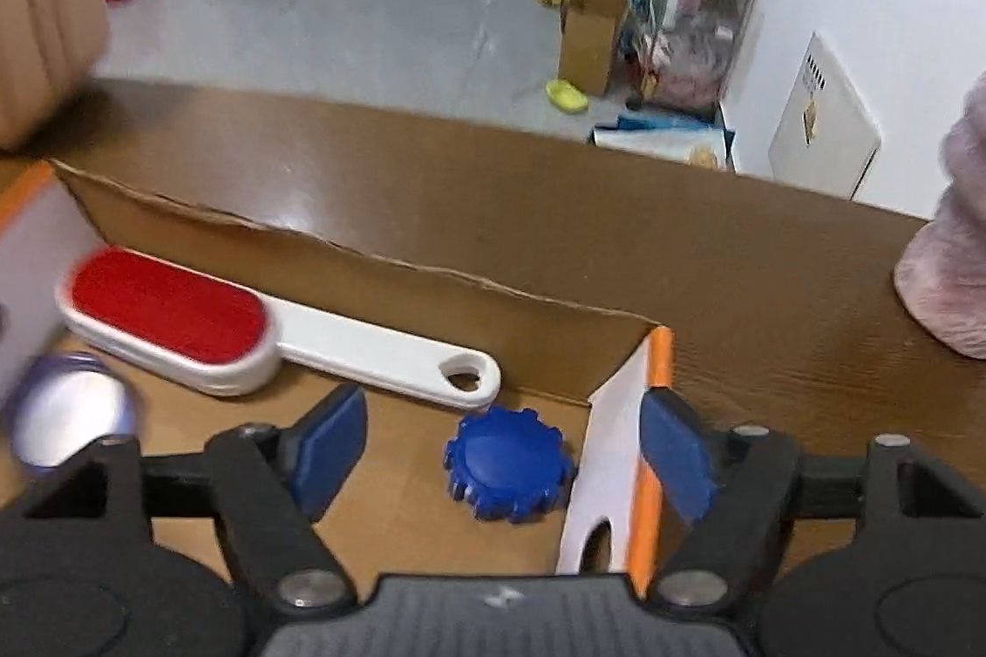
Operator: Suppose an object were set at the exact midpoint of the brush at [173, 319] and the blue cap at [509, 463]. Would it show up left of the brush at [173, 319] in the image?
Robot: no
Operator: If the photo were rotated 180 degrees, which side of the blurred lid at [69, 419] would the blue cap at [509, 463] be on, left or right?
Robot: left
Operator: A card covers exactly one half of the image, left or right. Which half must it be if the blurred lid at [69, 419] is hidden?
Robot: left
Operator: Sweeping a ruler's edge top-to-bottom across the picture, which object does it meet first, the brush at [173, 319] or the blue cap at [509, 463]?
Robot: the brush
Operator: If pixel rows were numbered from the bottom of the photo upward, which of the brush at [173, 319] or the blue cap at [509, 463] would sit on a lower-numbered row?
Robot: the blue cap
